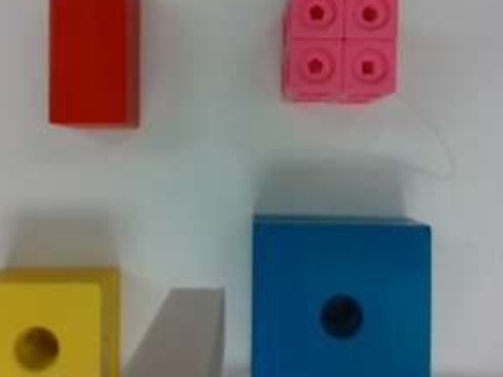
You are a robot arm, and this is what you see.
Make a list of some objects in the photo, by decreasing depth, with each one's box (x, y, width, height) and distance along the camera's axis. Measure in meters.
- blue block: [252, 217, 180, 160]; 0.232 m
- pink cube block: [283, 39, 60, 62]; 0.207 m
- pink cube block: [343, 41, 53, 57]; 0.206 m

